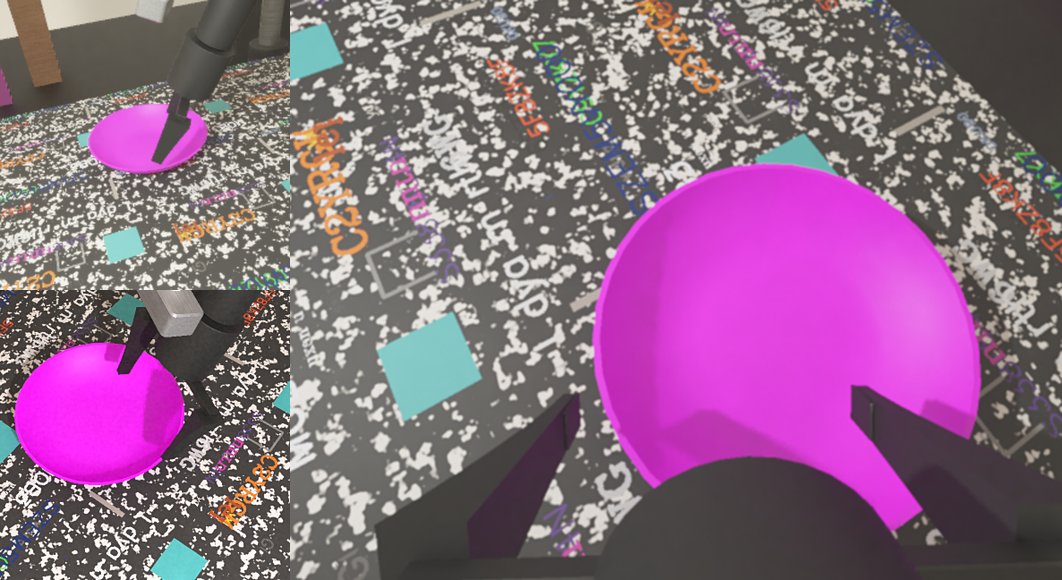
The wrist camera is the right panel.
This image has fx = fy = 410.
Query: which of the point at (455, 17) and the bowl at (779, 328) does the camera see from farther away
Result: The point at (455, 17)
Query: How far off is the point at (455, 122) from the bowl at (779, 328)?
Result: Approximately 24.0 cm
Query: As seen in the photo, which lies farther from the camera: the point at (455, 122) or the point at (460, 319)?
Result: The point at (455, 122)
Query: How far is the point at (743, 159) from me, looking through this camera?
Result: Approximately 26.3 cm
